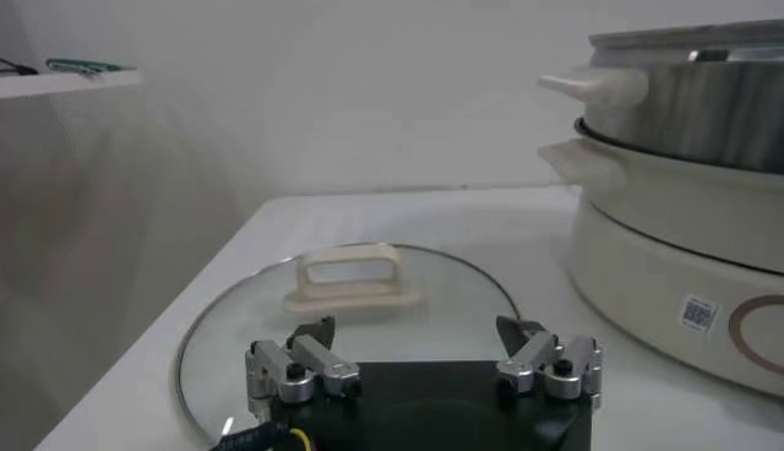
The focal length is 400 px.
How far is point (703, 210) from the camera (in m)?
0.237
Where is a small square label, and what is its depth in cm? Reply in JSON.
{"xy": [698, 309], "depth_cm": 25.2}
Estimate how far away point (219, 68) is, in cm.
59.8
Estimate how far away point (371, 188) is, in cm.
67.2
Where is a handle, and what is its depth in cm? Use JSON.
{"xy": [605, 86], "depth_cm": 25.4}
